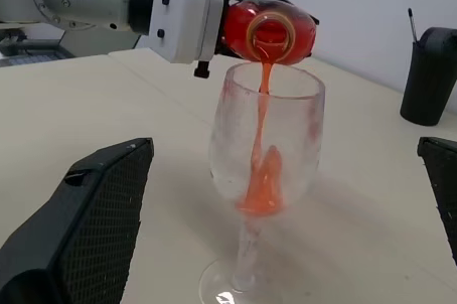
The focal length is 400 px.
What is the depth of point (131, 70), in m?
0.724
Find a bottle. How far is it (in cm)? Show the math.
Location: (265, 30)
Opposite edges: (225, 26), (315, 36)
Size in the image = sqrt((315 - 225)^2 + (36 - 26)^2) = 91 px
Real size: about 5.9 cm
Depth = focal length * real size / size in the image = 400 * 5.9 / 91 = 25.9 cm
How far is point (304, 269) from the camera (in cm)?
34.2
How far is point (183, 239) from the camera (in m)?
0.355
